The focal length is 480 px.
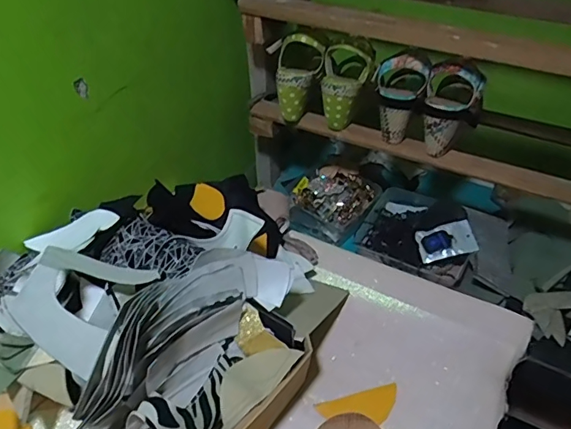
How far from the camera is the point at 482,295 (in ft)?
2.77

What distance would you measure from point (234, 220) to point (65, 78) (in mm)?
275

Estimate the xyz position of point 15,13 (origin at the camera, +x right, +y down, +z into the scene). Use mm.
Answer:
(-302, -225, 537)

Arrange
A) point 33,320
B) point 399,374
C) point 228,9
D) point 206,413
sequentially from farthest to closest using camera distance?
point 228,9 → point 399,374 → point 206,413 → point 33,320

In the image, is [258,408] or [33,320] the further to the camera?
[258,408]

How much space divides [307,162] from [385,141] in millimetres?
307

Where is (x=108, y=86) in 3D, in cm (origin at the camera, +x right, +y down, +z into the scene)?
(-23.7, -17.1, 64.2)

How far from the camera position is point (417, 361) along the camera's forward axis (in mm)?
642

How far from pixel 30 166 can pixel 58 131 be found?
56 millimetres

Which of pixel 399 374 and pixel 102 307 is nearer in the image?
pixel 102 307

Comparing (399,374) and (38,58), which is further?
(399,374)

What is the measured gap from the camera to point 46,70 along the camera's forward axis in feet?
1.90

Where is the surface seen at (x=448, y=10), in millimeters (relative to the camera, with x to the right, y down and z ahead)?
(249, -312, 731)

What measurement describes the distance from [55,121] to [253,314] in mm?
349

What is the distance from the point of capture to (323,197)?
3.171 ft

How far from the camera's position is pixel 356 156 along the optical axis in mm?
1139

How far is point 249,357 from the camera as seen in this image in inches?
21.25

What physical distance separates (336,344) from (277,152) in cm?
54.4

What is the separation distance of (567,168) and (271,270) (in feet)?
2.06

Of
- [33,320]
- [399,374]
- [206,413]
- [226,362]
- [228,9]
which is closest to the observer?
[33,320]

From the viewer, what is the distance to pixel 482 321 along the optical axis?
0.66m

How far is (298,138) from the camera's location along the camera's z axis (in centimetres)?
104.1

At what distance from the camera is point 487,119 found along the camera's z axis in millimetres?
825
